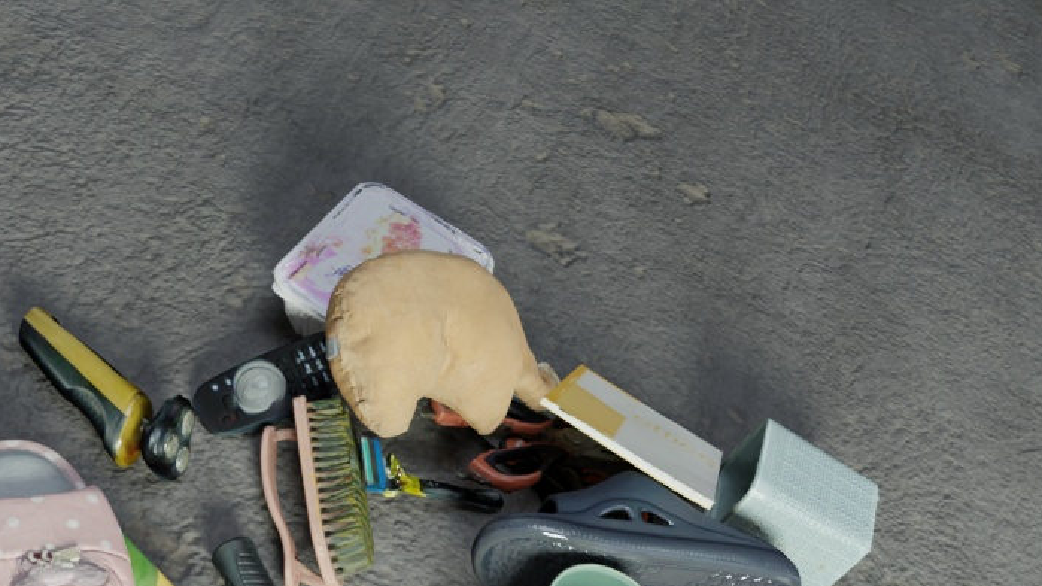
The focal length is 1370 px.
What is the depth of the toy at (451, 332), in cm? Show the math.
Edges: (331, 373), (551, 373)
Physical size: about 16.4 cm
Size in pixels = 551 - 331 = 220 px
Distance from the camera = focal length * physical size / size in pixels = 1370 * 16.4 / 220 = 102.1 cm
